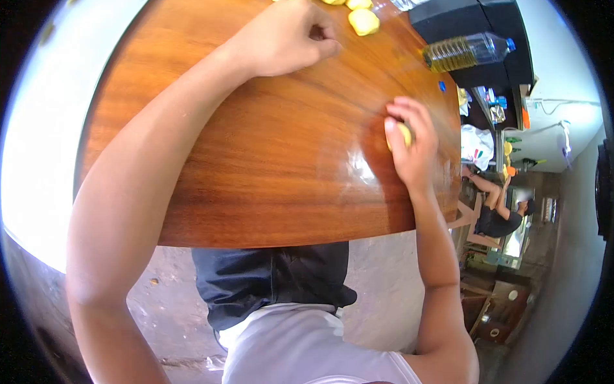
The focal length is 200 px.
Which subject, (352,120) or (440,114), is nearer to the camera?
(352,120)

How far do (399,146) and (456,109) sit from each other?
0.435 metres

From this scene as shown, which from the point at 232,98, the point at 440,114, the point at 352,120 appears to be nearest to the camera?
the point at 232,98

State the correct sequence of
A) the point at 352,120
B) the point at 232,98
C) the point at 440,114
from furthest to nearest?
the point at 440,114
the point at 352,120
the point at 232,98

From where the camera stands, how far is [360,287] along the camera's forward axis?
4.384 feet

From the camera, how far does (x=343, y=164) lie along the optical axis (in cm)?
24.4

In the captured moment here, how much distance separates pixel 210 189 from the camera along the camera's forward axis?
169mm

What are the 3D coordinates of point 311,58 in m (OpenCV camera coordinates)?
(0.004, -0.118, 0.148)

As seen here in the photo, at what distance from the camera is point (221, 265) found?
33.2 cm

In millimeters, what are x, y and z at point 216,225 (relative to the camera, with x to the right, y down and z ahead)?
(-85, 31, 173)

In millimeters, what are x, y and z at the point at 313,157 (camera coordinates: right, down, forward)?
(7, -38, 221)

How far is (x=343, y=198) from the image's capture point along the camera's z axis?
9.70 inches

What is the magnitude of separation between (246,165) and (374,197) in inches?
7.20

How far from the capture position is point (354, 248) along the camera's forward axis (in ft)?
4.068

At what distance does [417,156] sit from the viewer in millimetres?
248

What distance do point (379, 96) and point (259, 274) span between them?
38.2cm

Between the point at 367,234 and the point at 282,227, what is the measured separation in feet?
0.446

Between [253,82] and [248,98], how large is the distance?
2.0 centimetres

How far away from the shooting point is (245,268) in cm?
35.9

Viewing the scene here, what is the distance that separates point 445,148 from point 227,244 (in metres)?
0.504

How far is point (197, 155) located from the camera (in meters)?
0.160
